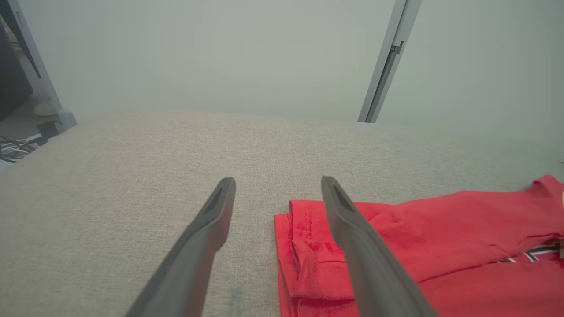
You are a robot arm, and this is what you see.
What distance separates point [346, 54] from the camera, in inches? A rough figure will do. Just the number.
24
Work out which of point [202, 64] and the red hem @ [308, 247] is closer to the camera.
red hem @ [308, 247]
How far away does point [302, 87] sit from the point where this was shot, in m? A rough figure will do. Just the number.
0.66
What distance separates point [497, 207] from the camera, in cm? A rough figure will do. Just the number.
21
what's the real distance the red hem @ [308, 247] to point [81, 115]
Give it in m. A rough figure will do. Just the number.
0.83
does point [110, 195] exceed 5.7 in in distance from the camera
yep
